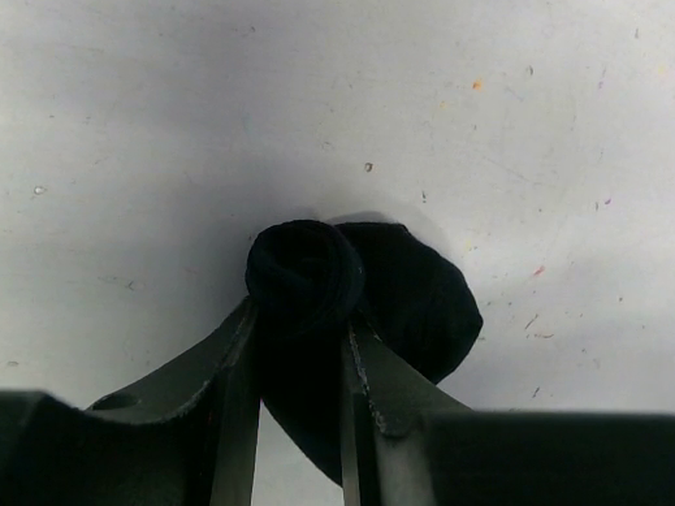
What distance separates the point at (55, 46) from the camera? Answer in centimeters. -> 10.5
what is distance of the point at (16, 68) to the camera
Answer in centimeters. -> 10.3
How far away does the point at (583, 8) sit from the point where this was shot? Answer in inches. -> 6.5
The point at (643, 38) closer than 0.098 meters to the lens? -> nope
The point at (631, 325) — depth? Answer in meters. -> 0.278
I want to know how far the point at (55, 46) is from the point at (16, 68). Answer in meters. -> 0.009
